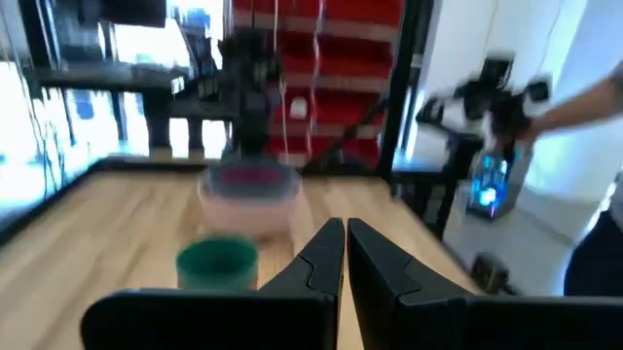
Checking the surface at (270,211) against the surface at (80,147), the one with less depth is the surface at (270,211).
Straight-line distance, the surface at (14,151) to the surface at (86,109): 0.64 m.
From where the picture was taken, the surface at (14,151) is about 2.62 m away.
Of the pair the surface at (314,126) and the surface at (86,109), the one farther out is the surface at (86,109).
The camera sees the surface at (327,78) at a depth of 2.18 m.
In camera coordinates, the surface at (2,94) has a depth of 2.56 m.
